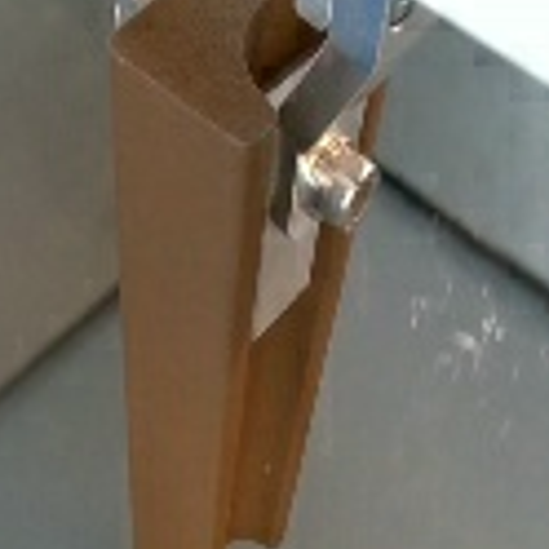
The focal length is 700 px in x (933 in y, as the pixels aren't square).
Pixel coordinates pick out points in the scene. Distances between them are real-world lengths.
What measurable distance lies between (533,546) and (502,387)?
0.196ft

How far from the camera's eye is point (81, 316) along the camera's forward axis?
0.312 metres

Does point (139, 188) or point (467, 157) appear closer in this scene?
point (139, 188)

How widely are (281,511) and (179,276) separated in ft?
0.316

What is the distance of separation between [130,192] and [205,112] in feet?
0.089

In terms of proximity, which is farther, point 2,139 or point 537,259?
point 537,259

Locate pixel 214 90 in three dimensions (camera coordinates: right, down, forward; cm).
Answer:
(-1.0, -2.3, 11.9)

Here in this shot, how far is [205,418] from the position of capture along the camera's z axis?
0.504ft

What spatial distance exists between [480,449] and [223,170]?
0.724 ft

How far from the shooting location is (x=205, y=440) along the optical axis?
0.515 feet

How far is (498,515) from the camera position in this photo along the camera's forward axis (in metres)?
0.289

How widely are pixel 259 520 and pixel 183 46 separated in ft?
0.423

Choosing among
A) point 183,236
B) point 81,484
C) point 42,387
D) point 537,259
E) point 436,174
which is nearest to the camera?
point 183,236

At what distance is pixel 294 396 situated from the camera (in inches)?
7.32

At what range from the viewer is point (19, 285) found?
293 millimetres

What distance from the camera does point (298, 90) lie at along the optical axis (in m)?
0.125

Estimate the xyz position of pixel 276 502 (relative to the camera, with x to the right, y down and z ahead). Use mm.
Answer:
(1, 53, 211)

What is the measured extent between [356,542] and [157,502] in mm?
117

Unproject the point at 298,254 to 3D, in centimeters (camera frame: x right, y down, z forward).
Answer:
(0.5, -0.3, 14.8)

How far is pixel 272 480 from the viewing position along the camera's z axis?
206 mm

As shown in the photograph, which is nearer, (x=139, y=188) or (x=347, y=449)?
(x=139, y=188)

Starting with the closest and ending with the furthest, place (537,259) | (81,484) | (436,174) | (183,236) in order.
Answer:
(183,236) → (81,484) → (537,259) → (436,174)

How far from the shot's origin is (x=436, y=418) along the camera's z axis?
1.022 feet
